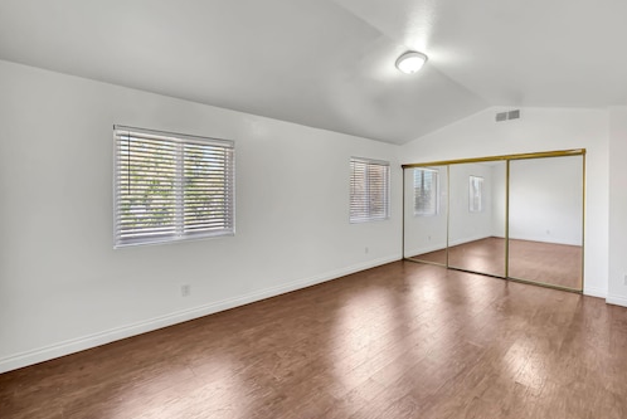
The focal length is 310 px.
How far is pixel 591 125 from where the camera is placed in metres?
3.62

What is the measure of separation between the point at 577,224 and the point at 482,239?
1446 millimetres

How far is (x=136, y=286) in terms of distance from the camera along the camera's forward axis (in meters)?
3.12

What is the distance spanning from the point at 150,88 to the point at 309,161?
80.9 inches

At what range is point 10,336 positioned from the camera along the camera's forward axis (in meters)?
2.62

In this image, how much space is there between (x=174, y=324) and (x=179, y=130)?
78.3 inches

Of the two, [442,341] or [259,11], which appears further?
[442,341]

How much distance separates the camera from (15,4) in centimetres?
204

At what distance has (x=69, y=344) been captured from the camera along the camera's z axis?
9.29 feet

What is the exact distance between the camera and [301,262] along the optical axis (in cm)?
441

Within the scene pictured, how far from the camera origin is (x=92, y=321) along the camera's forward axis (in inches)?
115

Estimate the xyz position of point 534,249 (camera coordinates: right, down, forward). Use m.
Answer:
(3.34, 0.60, 4.32)

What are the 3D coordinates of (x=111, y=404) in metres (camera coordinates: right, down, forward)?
(-1.29, 1.26, 2.17)

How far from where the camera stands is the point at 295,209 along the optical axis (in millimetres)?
4278

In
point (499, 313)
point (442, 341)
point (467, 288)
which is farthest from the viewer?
point (467, 288)

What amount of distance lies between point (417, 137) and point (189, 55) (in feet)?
13.4

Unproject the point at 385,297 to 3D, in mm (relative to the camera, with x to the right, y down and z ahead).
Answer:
(953, 1130, 3905)

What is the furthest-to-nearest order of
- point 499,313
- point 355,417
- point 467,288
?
point 467,288 > point 499,313 > point 355,417

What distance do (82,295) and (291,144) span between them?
267 centimetres

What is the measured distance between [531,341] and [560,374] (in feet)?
1.65

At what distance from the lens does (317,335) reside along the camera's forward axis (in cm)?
297

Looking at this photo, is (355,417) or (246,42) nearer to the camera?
(355,417)

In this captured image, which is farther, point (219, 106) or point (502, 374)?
point (219, 106)
